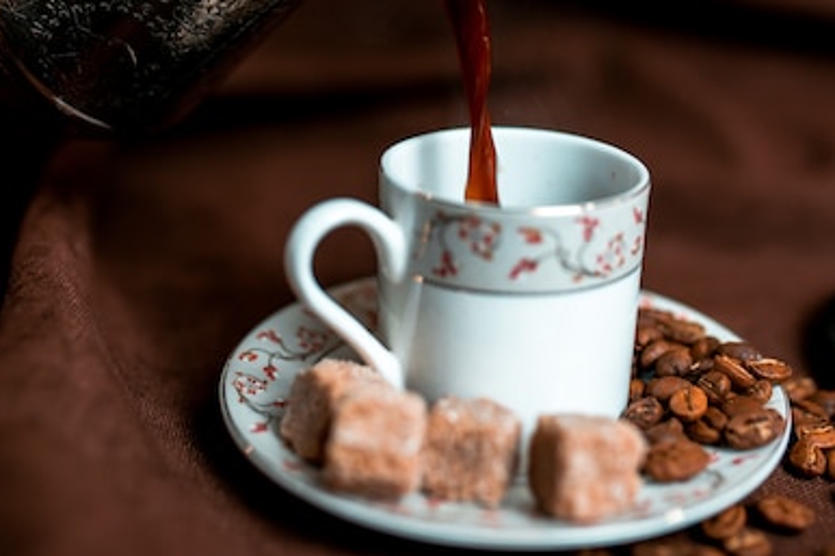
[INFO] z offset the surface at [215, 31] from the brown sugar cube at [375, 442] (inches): 2.7
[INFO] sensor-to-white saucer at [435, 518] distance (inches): 15.1
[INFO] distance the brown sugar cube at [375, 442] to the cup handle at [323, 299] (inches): 1.5
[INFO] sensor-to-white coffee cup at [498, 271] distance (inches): 15.9
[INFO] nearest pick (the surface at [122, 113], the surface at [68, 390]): surface at [68, 390]
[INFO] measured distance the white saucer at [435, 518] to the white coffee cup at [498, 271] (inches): 2.1
